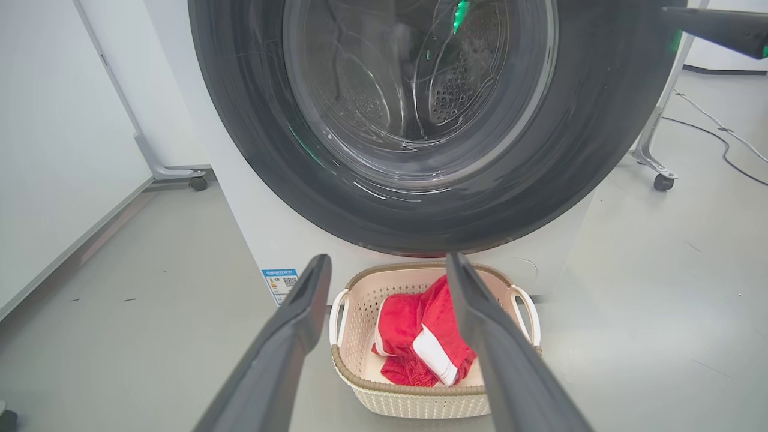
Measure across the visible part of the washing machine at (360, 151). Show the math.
Real size: about 53.2 cm
Endpoints: (208, 151), (626, 151)
Apparent size = 626 - 208 = 418 px
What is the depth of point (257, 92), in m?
0.35
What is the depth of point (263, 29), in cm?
32.0
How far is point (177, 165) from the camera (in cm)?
105.9
